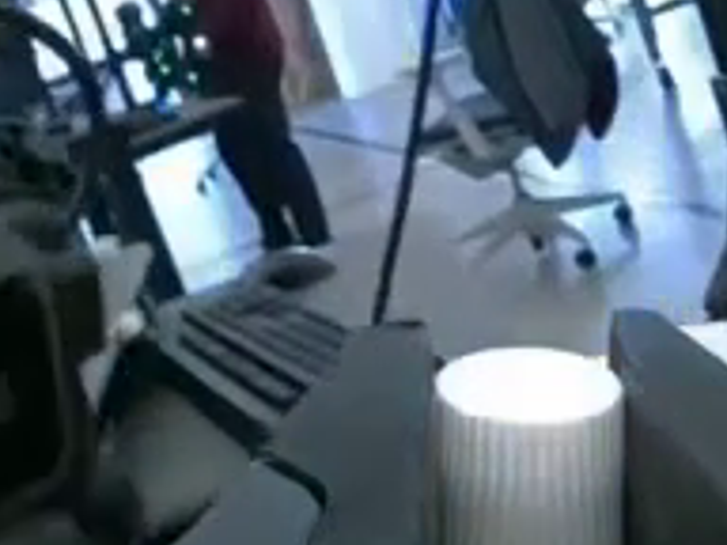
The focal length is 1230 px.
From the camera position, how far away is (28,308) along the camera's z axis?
0.699 feet

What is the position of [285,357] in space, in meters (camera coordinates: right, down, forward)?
(-0.064, 0.069, 1.040)

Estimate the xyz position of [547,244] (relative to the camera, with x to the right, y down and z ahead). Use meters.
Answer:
(0.588, -0.096, 3.920)

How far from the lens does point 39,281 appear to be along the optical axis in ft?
0.702

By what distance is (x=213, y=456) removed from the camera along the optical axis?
39.65 inches

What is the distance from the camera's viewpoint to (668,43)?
15.982 ft

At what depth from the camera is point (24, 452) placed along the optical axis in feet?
0.722

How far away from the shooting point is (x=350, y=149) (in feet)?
17.126

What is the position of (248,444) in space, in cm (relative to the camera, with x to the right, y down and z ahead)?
(-8.9, 13.2, 97.9)

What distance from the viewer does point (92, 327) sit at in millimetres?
227

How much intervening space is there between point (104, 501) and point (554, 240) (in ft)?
12.320

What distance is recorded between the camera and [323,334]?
106.1 cm

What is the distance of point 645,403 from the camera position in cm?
8.9
